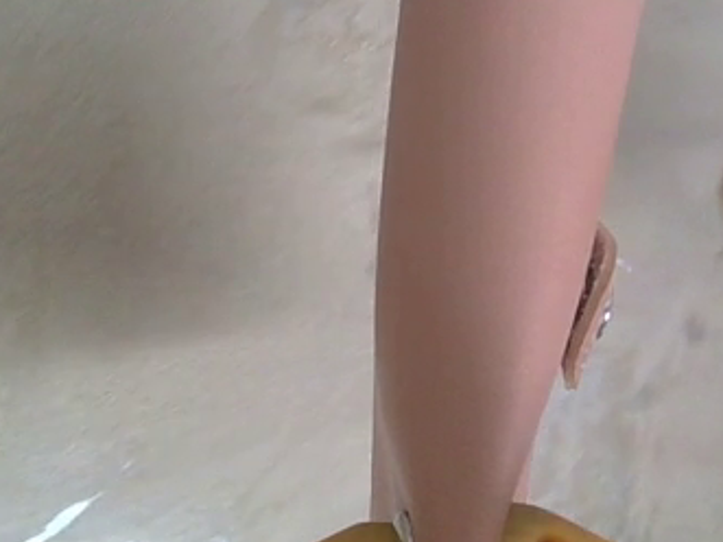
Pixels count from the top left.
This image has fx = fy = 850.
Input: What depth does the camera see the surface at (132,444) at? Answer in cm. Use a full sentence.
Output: In camera coordinates, the surface at (132,444) has a depth of 17.2 cm.
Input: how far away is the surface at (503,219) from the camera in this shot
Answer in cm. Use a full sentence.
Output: The distance between the lens and the surface at (503,219) is 7.5 cm.
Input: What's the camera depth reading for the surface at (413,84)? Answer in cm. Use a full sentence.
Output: The z-distance from the camera to the surface at (413,84) is 7.7 cm.
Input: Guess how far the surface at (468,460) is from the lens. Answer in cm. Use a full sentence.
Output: The distance between the lens and the surface at (468,460) is 7.8 cm.
